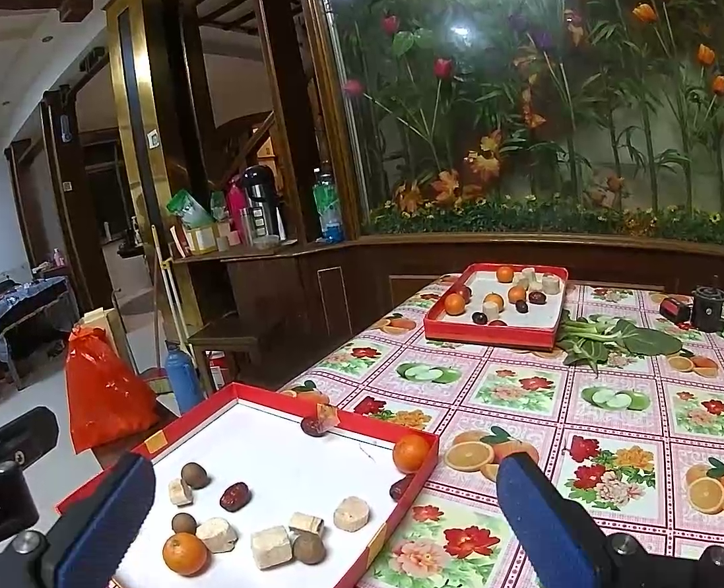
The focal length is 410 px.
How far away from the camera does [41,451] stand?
10.9 centimetres

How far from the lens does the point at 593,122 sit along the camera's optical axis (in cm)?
117.8

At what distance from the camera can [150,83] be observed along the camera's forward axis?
1.805 m

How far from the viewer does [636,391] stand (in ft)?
1.279

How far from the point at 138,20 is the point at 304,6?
3.701 ft

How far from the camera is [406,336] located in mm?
627

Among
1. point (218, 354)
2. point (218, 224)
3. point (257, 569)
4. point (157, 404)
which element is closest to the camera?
point (257, 569)

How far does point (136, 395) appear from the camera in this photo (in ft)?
2.990

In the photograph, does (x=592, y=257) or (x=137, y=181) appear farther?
(x=137, y=181)

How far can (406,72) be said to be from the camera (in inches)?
55.59

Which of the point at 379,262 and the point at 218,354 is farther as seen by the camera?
the point at 218,354

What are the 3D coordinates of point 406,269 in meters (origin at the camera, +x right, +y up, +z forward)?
(0.175, 0.098, 1.604)

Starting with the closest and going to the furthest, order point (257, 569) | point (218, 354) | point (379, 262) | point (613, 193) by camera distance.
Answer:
point (257, 569) → point (613, 193) → point (379, 262) → point (218, 354)

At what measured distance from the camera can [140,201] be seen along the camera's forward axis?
7.003 feet

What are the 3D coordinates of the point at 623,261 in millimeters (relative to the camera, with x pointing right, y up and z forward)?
(896, 138, 1182)

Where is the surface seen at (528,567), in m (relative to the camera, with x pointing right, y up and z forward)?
(0.124, -0.185, 0.220)

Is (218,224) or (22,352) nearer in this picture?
(218,224)

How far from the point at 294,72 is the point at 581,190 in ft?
4.302

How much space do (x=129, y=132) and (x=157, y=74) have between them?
414 millimetres

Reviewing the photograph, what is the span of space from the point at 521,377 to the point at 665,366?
216mm

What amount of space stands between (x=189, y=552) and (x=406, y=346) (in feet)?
1.388

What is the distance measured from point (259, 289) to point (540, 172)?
127.2 cm

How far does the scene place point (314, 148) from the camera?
1792mm
